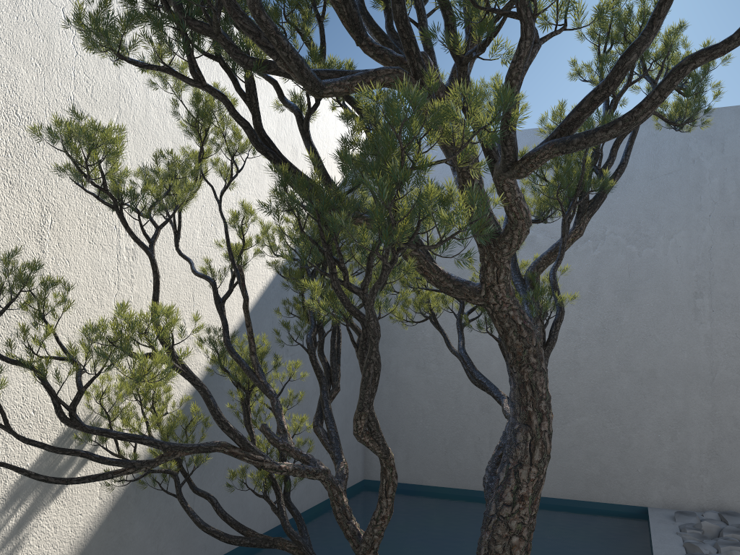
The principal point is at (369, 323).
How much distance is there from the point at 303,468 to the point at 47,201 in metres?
1.39

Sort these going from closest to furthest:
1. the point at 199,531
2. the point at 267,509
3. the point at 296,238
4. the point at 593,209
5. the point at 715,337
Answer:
the point at 296,238
the point at 593,209
the point at 199,531
the point at 267,509
the point at 715,337

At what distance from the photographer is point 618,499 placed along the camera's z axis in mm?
4539

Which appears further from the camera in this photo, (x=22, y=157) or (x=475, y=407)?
(x=475, y=407)

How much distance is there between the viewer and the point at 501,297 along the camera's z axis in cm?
197

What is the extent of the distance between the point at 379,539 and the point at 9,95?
1.99 metres

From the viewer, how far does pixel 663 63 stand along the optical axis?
2.18m

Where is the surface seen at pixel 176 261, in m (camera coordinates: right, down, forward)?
(-0.93, -0.30, 3.08)

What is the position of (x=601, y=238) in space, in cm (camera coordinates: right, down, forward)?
(167, -62, 462)

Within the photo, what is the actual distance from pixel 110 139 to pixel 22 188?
3.07ft

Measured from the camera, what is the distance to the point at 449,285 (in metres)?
2.02

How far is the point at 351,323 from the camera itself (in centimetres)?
180

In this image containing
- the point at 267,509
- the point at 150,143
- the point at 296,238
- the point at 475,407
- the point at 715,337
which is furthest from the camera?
the point at 475,407

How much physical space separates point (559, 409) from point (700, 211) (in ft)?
5.51

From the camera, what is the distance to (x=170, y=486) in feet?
9.97

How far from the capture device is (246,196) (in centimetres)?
364

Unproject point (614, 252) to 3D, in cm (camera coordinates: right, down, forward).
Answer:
(175, -51, 458)

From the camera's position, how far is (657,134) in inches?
177

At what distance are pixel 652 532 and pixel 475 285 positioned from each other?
2695 mm

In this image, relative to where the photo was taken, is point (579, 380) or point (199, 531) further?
point (579, 380)

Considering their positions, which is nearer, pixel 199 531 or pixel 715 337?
pixel 199 531

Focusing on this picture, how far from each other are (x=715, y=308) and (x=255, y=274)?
3.08m

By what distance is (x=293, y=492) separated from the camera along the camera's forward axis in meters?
4.15
